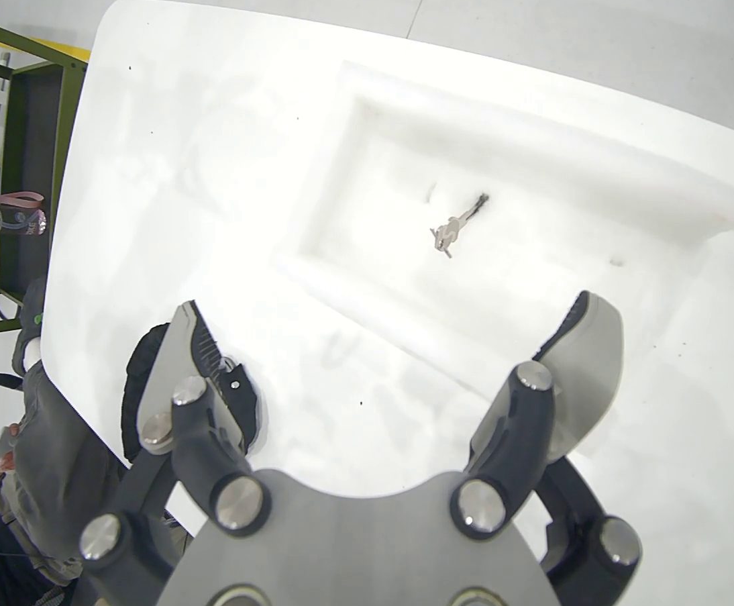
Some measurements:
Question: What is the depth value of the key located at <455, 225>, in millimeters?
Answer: 223 millimeters.

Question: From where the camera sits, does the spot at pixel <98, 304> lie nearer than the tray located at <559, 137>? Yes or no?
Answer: no

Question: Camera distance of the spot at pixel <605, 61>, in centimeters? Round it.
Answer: The camera is 62 centimeters from the spot at pixel <605, 61>.

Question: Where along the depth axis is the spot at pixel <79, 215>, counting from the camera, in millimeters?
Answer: Maybe 432 millimeters.

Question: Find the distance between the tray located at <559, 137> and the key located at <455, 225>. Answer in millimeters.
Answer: Roughly 84 millimeters.

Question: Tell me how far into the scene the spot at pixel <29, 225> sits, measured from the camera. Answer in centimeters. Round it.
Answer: I'd estimate 80 centimeters.

